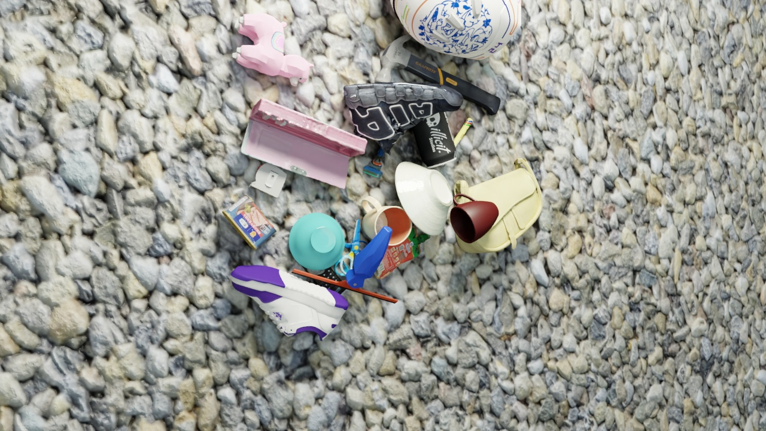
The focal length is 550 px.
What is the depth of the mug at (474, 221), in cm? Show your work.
Edges: (450, 211), (494, 223)
Actual size across the view: about 10.0 cm
Size in pixels = sqrt((494 - 450)^2 + (223 - 211)^2) = 46 px
Distance = focal length * actual size / size in pixels = 550 * 10.0 / 46 = 119.6 cm
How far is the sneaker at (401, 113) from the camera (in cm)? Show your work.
Edges: (344, 99), (463, 99)
Actual size across the view: about 25.0 cm
Size in pixels = 463 - 344 = 119 px
Distance = focal length * actual size / size in pixels = 550 * 25.0 / 119 = 115.5 cm
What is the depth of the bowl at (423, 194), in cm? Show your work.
Edges: (424, 167), (424, 233)
Actual size across the view: about 14.3 cm
Size in pixels = 233 - 167 = 66 px
Distance = focal length * actual size / size in pixels = 550 * 14.3 / 66 = 119.2 cm
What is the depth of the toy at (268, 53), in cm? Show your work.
Edges: (236, 49), (308, 76)
Actual size across the view: about 15.4 cm
Size in pixels = sqrt((308 - 236)^2 + (76 - 49)^2) = 77 px
Distance = focal length * actual size / size in pixels = 550 * 15.4 / 77 = 110.0 cm
